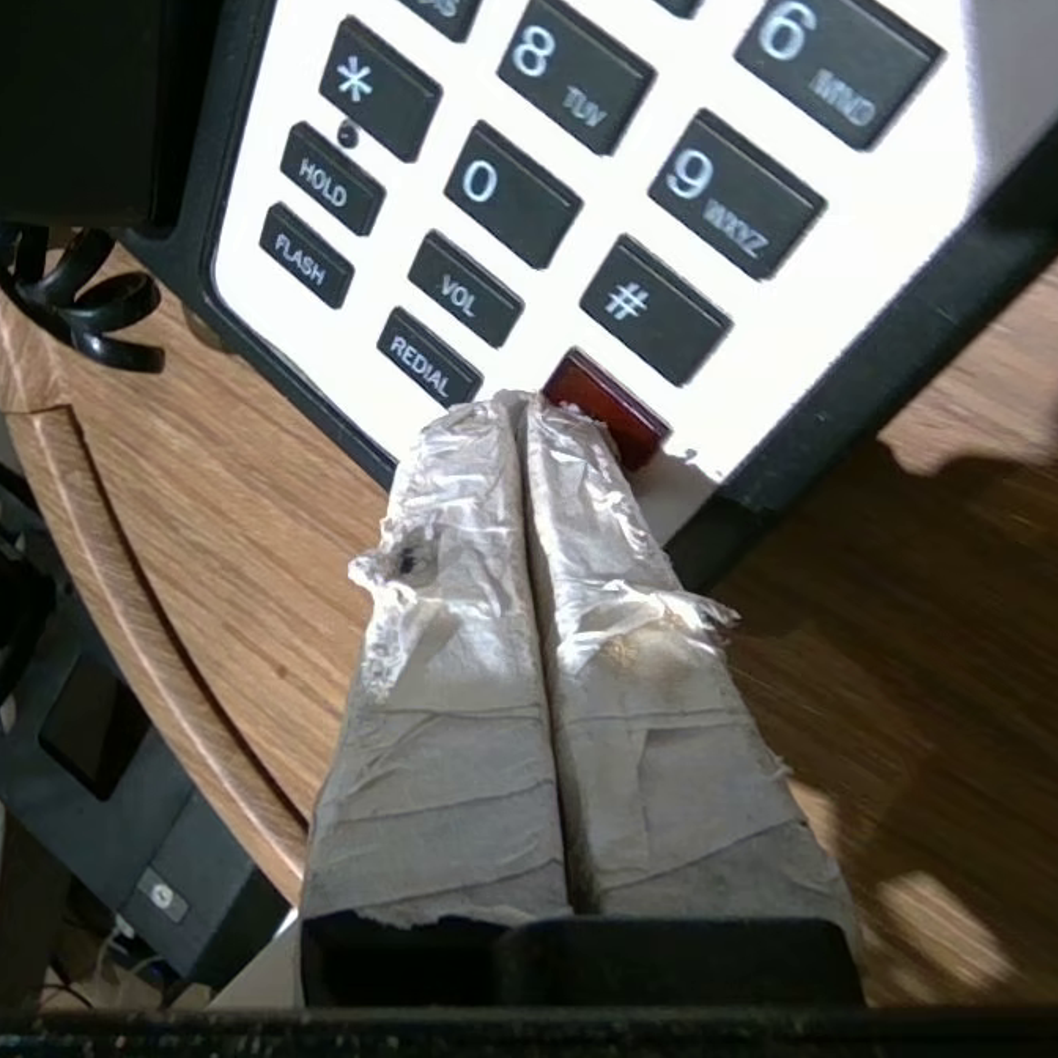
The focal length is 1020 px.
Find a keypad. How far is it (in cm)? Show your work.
Location: (573, 71)
Opposite edges: (514, 30), (631, 115)
Span in the image = sqrt((631 - 514)**2 + (115 - 30)**2) = 145 px
Physical span ~ 1.5 cm
Depth = focal length * physical span / span in the image = 1020 * 1.5 / 145 = 10.6 cm
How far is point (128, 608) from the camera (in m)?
0.242
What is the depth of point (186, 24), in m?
0.123
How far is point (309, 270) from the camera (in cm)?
12.9
